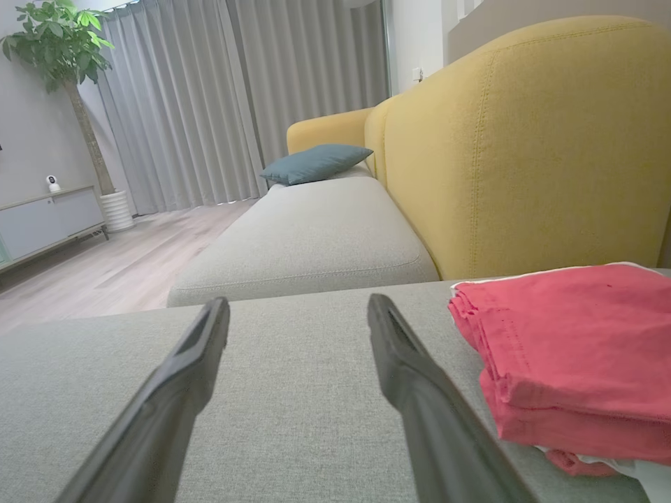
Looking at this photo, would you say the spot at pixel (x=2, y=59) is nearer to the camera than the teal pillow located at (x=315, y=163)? No.
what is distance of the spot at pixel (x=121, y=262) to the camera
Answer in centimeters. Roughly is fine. Looks like 214 centimeters.
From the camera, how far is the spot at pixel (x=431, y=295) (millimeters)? 425 millimeters.
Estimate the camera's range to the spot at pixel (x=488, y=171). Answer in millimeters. 536 millimeters, roughly.
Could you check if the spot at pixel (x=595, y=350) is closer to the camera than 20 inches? Yes.
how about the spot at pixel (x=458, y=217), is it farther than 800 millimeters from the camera No.
